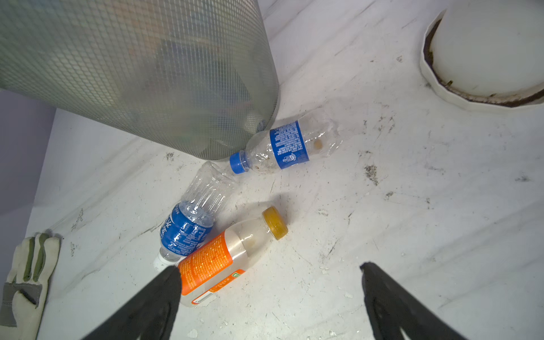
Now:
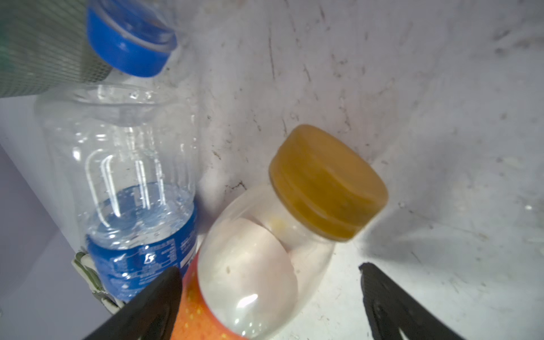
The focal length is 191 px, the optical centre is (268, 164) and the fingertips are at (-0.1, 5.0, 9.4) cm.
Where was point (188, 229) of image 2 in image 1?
[209, 229]
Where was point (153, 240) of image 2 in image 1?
[201, 225]
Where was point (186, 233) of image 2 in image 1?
[208, 230]
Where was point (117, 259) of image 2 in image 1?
[186, 223]
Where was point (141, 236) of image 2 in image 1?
[199, 220]
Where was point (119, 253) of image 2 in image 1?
[189, 221]
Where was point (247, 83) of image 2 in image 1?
[261, 189]
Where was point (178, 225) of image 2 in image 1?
[209, 225]
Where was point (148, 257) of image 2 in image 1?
[194, 230]
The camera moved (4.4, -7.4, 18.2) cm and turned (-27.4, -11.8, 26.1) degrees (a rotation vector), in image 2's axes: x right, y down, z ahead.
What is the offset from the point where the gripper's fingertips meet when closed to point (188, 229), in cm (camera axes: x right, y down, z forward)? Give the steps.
In image 1: (209, 229)
Lens distortion: small
Corrected for the turn = (209, 229) rotated by (27.4, 11.8, -26.1) degrees = (263, 146)
Parallax in y = 146 - 229 = -83 px
Pixels from centre = 146 - 164 = -18 px
Depth = (focal length × move down - pixels from centre × move ahead) / parallax = (191 × (-7.4) - (-18) × 18.2) / (-83) = (-1413.4 - (-327.6)) / (-83) = -1085.8 / (-83) = 13.1 cm
Right of the camera ≈ -5.5 cm
Down from the camera ≈ 4.1 cm
From the fingertips = (right, down, depth) - fingertips = (-5.5, 4.1, 13.1) - (-0.1, 5.0, 9.4) = (-5.4, -0.9, 3.7) cm
Would the fingertips close on that exact spot? no
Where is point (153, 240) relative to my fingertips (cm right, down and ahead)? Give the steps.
In image 1: (201, 225)
Lens distortion: small
Corrected for the turn = (201, 225) rotated by (27.4, 11.8, -26.1) degrees = (255, 146)
Parallax in x = 255 - 153 = 102 px
Pixels from centre = 255 - 268 = -13 px
Depth = (focal length × move right - pixels from centre × move ahead) / parallax = (191 × 4.4 - (-13) × 18.2) / 102 = (840.4 - (-236.6)) / 102 = 1077 / 102 = 10.6 cm
Right of the camera ≈ -6.4 cm
Down from the camera ≈ 4.0 cm
From the fingertips = (right, down, depth) - fingertips = (-6.4, 4.0, 10.6) - (-0.1, 5.0, 9.4) = (-6.3, -1.0, 1.2) cm
Would the fingertips close on that exact spot? no
